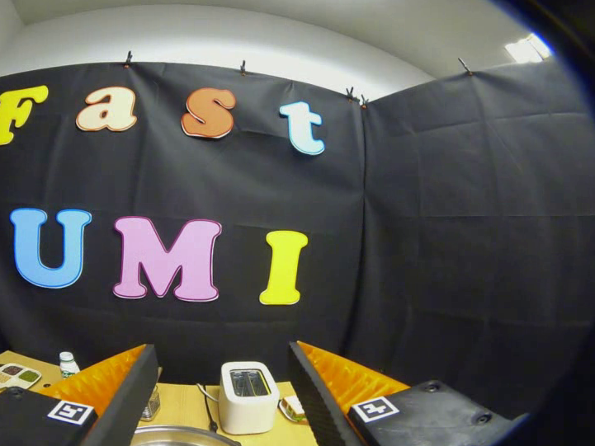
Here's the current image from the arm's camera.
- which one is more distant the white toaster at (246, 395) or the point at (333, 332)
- The point at (333, 332)
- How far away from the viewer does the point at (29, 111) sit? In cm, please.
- Roughly 55.3 cm
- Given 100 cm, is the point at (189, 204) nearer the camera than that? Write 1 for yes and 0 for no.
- 1
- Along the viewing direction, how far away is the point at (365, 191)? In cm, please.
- Roughly 123.0 cm
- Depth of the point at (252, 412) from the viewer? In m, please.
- Roughly 0.437 m
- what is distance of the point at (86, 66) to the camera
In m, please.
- Roughly 0.700 m
